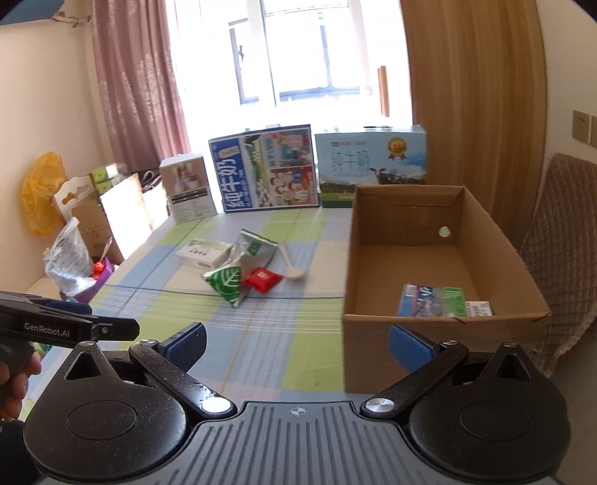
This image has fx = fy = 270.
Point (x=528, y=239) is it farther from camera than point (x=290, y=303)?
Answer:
Yes.
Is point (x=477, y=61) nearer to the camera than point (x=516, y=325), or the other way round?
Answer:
Point (x=516, y=325).
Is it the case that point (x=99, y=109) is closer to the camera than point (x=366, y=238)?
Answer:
No.
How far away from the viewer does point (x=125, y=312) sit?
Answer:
474 mm.
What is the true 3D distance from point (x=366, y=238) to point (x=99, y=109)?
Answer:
2224 mm.
